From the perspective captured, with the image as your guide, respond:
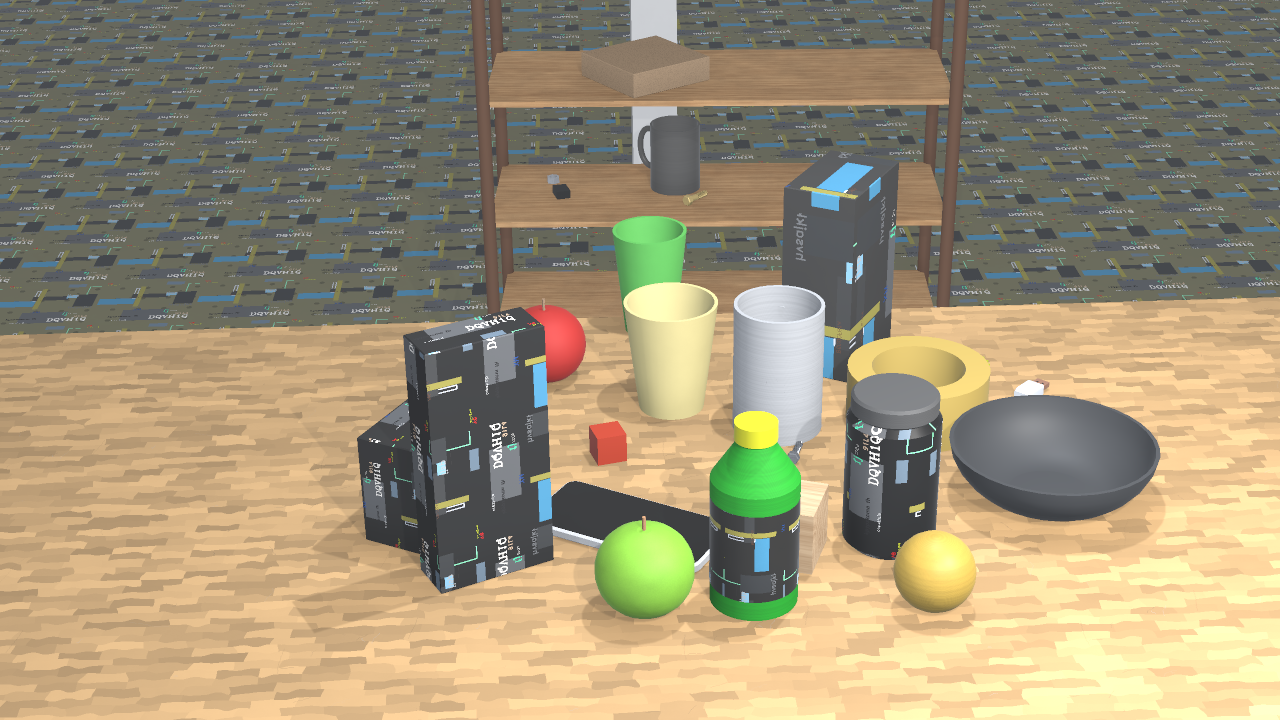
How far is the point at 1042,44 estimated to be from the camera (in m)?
5.31

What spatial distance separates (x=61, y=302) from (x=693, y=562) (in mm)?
2828

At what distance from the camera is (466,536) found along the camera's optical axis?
1.34 metres

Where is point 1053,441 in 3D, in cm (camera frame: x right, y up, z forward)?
(32.6, -6.4, 150.8)

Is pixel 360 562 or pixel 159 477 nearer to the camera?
pixel 360 562

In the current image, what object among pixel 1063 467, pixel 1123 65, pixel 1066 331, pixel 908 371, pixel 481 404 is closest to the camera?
pixel 481 404

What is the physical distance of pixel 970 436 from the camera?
1.49m

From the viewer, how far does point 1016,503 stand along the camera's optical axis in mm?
1395

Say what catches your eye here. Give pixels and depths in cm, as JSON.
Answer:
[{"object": "box", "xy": [480, 447], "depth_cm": 132.1}, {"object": "ball", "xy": [935, 571], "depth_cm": 129.2}]

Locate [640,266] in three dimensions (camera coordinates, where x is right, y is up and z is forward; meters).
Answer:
(0.000, 0.082, 1.680)

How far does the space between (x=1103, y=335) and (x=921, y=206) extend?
1.45 meters

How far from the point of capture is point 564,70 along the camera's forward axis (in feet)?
10.36

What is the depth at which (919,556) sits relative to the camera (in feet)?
4.26

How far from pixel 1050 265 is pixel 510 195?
130.3 cm

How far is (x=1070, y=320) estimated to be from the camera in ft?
5.71

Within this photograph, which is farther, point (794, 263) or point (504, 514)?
point (794, 263)

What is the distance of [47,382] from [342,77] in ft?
11.71

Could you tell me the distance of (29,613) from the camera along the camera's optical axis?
1.34 meters
